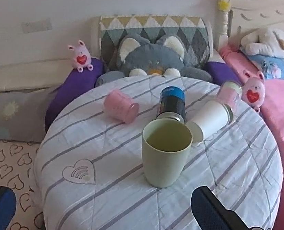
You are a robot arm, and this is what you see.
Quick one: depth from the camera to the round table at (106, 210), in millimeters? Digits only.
319

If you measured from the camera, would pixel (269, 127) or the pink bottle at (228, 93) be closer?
pink bottle at (228, 93)

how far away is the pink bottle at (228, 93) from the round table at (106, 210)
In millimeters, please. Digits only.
393

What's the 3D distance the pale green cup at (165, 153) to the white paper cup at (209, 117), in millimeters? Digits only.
188

